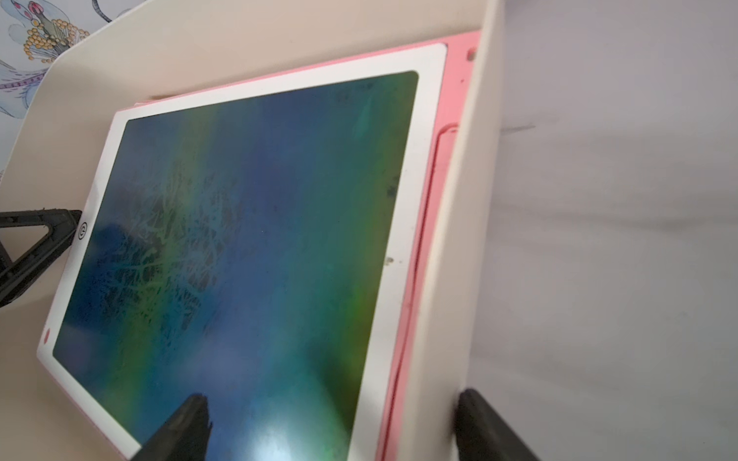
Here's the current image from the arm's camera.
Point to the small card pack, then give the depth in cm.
no small card pack in view
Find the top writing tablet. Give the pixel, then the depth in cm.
<246, 229>, 14.6 cm
